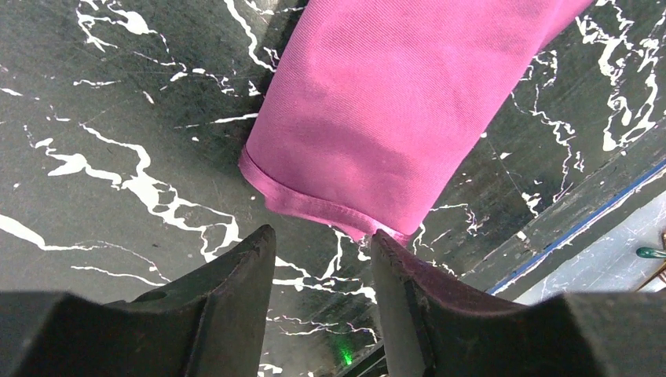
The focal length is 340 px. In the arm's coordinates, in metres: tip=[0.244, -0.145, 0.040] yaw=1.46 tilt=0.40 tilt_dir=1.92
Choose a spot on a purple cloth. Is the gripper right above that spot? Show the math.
Purple cloth: pixel (400, 70)
Spot straight below the gripper: (302, 194)
Offset right in the image ≈ 0.032 m
Offset up in the image ≈ 0.066 m
Image right, in the arm's axes = (cos(yaw), sin(yaw)) = (cos(1.46), sin(1.46)) = (0.111, 0.994)
Image up, in the arm's axes = (-sin(yaw), cos(yaw)) = (-0.994, 0.111)
Move = offset right × image right + offset up × image up = 0.032 × (0.111, 0.994) + 0.066 × (-0.994, 0.111) = (-0.062, 0.039) m
Target = tip + move = (0.244, -0.145) + (-0.062, 0.039) = (0.182, -0.106) m
Distance to move = √((-0.062)² + 0.039²) = 0.073 m
Lined up (within 0.02 m)? 0.073 ≥ 0.02, so no
